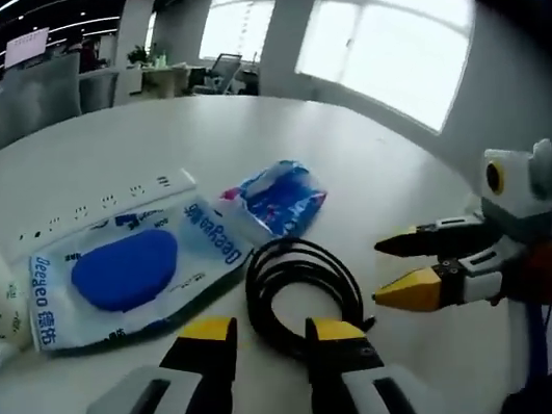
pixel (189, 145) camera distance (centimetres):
39
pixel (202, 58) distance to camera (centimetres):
338
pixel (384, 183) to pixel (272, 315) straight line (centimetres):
38
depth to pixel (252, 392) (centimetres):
12
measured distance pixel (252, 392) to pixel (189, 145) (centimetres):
40
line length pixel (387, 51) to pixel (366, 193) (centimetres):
209
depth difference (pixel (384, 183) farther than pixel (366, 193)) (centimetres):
6
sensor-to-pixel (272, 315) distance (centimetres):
16
